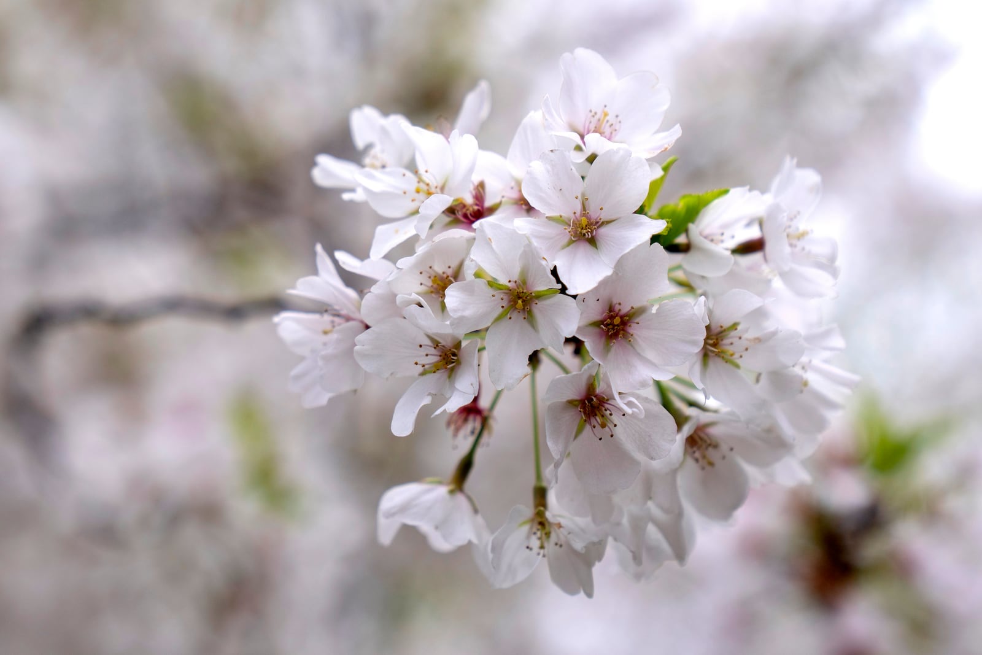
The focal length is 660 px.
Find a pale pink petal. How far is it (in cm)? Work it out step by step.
Pixel: (514, 549)
Edge pixels: (507, 586), (520, 506)
Size in pixels = sqrt((520 - 507)^2 + (586 - 506)^2) = 81 px
Actual size: about 1.6 cm
Distance from the camera = focal length * actual size / size in pixels = 660 * 1.6 / 81 = 13.0 cm
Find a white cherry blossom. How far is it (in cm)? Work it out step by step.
Pixel: (389, 142)
Edge pixels: (312, 176), (489, 95)
Size in pixels = sqrt((489 - 312)^2 + (176 - 95)^2) = 195 px
Actual size: about 4.4 cm
Distance from the camera = focal length * actual size / size in pixels = 660 * 4.4 / 195 = 14.9 cm
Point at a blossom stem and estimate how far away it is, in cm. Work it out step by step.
Pixel: (535, 429)
Edge pixels: (533, 363), (538, 486)
Size in pixels = sqrt((538 - 533)^2 + (486 - 363)^2) = 123 px
Actual size: about 2.7 cm
Distance from the camera = focal length * actual size / size in pixels = 660 * 2.7 / 123 = 14.5 cm
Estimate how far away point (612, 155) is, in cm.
11.7
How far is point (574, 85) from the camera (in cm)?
13.0
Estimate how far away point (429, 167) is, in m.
0.130
